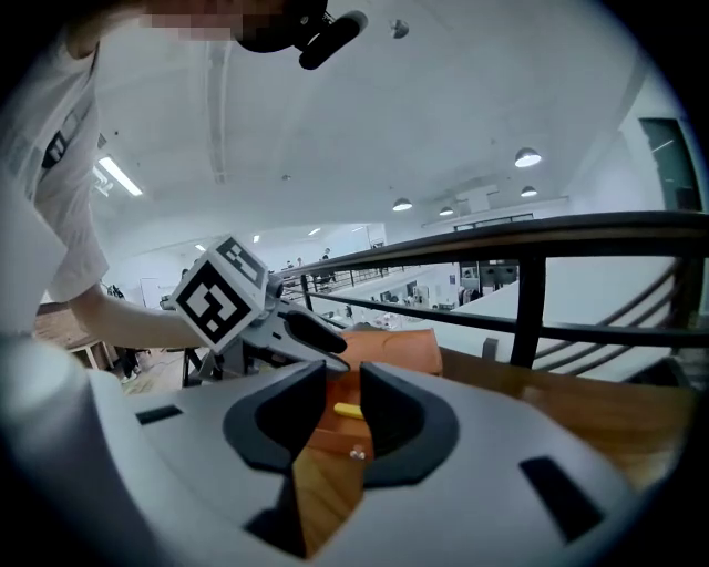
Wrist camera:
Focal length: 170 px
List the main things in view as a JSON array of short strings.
["gripper with black fingertips", "second gripper", "cube with black-and-white markers", "open container", "small elongated object", "wooden surface", "railing", "person", "ceiling lights"]
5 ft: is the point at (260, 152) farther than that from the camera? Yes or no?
Yes
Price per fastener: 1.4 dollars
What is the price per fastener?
The price per fastener is 1.4 dollars.
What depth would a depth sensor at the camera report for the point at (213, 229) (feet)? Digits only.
10.0
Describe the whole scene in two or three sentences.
A wide fisheye view looks past a gripper with black fingertips toward an open container on a wooden surface, with a second gripper carrying a marker cube nearby. A person in a white T-shirt stands at the left. Behind them, a railing overlooks a large white indoor space with lights on the ceiling.
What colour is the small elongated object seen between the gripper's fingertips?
It is yellow.
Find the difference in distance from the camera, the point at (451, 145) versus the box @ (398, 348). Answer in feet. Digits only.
8.2
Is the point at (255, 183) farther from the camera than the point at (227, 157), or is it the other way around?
point at (255, 183)
